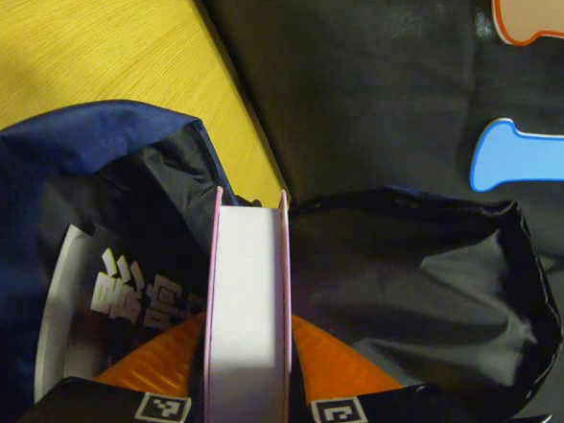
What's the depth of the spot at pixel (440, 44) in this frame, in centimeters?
Approx. 24.7 centimeters.
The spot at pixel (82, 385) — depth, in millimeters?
Approx. 63 millimeters.
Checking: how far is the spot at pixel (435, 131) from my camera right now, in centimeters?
Approx. 35.9 centimeters.
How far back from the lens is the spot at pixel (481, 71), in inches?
Approx. 10.1 inches.
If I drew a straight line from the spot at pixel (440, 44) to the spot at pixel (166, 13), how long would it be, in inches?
Approx. 11.5 inches.
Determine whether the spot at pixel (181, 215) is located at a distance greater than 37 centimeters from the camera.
No.
